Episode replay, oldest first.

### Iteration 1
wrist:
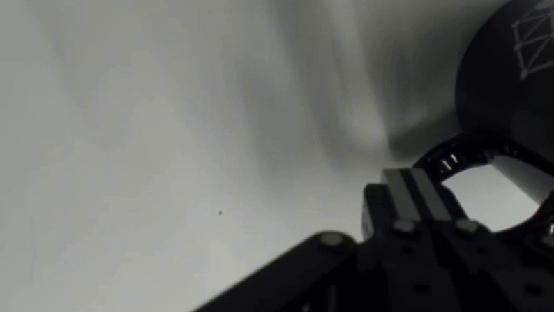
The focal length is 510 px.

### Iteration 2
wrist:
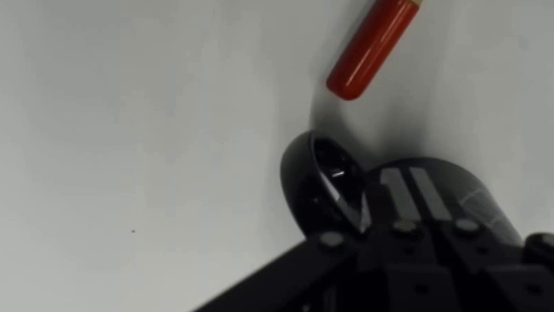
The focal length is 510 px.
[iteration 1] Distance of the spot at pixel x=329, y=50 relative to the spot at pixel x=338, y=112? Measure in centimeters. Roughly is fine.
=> 3 cm
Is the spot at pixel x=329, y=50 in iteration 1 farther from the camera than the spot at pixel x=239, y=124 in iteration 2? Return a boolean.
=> False
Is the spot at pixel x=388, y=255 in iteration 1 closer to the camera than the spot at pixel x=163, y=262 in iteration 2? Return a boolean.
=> True
